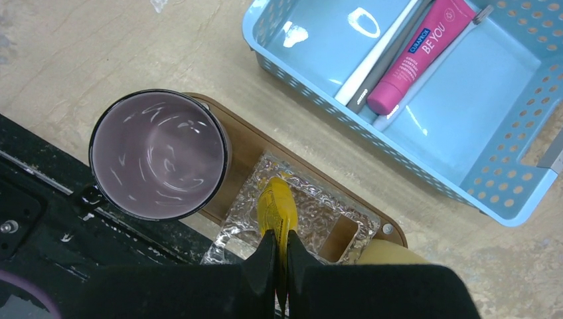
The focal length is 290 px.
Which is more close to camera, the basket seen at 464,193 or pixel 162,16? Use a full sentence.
Between pixel 162,16 and the basket seen at 464,193, the nearer to the camera turns out to be the basket seen at 464,193.
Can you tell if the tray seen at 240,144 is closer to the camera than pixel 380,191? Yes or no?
Yes
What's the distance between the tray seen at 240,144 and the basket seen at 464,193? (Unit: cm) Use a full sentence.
The direct distance between the tray seen at 240,144 and the basket seen at 464,193 works out to 20 centimetres.
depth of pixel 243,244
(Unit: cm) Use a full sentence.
The z-distance from the camera to pixel 243,244 is 21 centimetres.
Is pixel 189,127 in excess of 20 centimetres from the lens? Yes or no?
Yes
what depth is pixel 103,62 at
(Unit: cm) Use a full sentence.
In this image, the depth of pixel 103,62 is roughly 29 centimetres.
